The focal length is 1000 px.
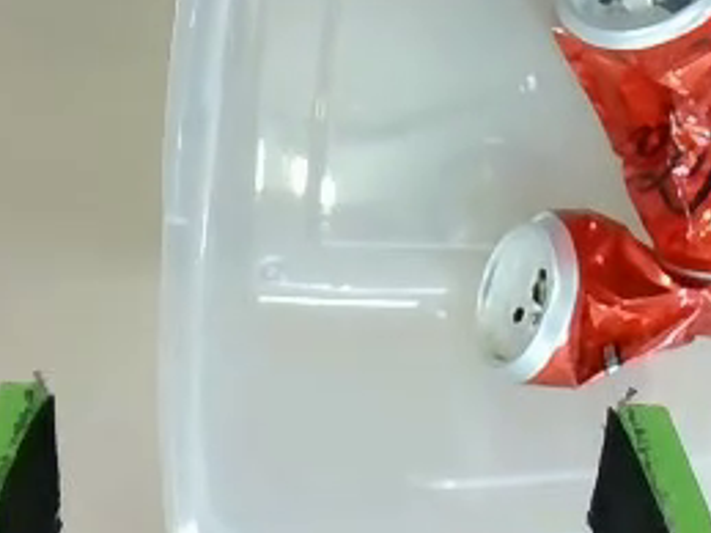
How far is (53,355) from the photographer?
0.434 m

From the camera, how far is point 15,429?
0.132 meters

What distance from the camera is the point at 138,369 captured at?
1.468ft

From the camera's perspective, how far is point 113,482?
474 millimetres

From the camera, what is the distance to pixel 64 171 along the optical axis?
0.395 m

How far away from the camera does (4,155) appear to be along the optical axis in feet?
1.265
